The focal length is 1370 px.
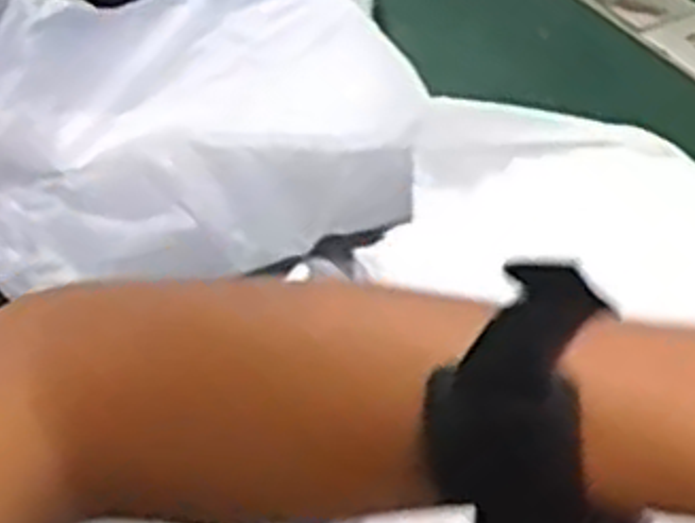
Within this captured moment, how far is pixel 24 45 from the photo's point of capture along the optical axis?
28.05 inches

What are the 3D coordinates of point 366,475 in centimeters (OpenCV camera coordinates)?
(0.5, 5.3, 34.7)

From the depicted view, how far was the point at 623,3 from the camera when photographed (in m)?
0.76

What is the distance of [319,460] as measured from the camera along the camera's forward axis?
1.136 ft

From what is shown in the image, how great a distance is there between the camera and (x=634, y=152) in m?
0.60

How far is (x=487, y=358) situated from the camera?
313 millimetres

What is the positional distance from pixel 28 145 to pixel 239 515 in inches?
14.60

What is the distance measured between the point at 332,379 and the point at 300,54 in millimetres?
390

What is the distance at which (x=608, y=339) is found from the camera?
12.44 inches

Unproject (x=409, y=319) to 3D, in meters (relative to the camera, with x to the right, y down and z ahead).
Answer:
(0.015, 0.015, 0.345)

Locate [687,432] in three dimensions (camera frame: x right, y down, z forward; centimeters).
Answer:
(7.2, 3.6, 29.3)

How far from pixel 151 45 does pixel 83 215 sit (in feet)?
0.44

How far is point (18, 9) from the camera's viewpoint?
0.73m

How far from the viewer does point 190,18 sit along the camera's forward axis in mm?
739

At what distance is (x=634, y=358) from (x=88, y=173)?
0.41 meters

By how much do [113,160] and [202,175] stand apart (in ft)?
0.20

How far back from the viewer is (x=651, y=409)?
29.6cm

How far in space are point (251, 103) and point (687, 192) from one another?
0.22m
